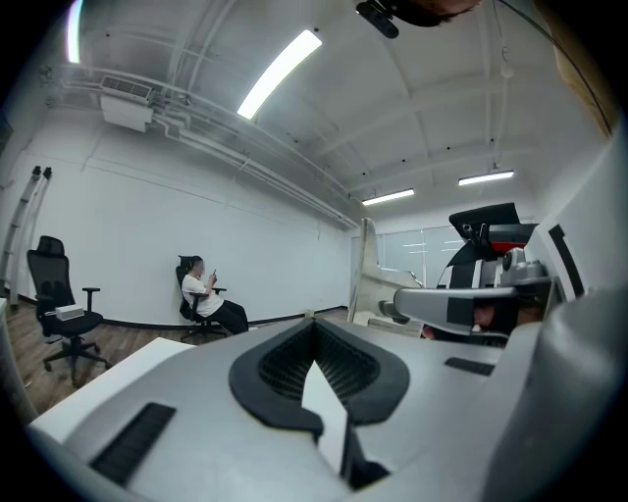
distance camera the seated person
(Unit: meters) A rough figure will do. 1.6 meters
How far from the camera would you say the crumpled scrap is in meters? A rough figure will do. I can't answer that: there isn't a crumpled scrap in the photo.
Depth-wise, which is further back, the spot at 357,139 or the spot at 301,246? the spot at 301,246
